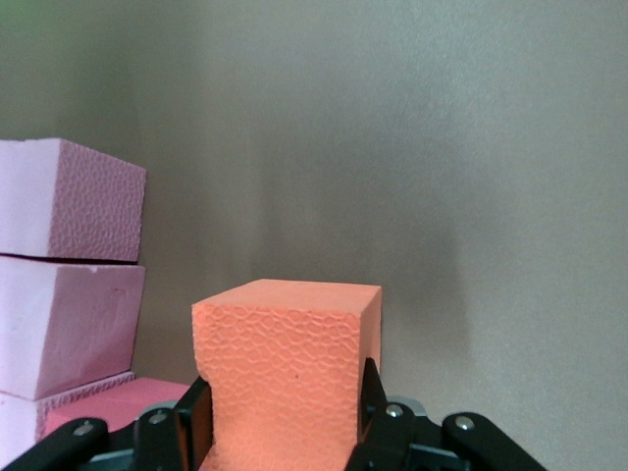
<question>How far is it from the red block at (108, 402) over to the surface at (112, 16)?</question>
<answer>254 millimetres</answer>
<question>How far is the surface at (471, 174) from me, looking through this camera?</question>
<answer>187 millimetres</answer>
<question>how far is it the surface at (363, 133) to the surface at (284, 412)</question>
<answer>144 millimetres</answer>
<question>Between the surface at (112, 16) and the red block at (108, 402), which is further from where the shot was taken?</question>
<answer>The surface at (112, 16)</answer>
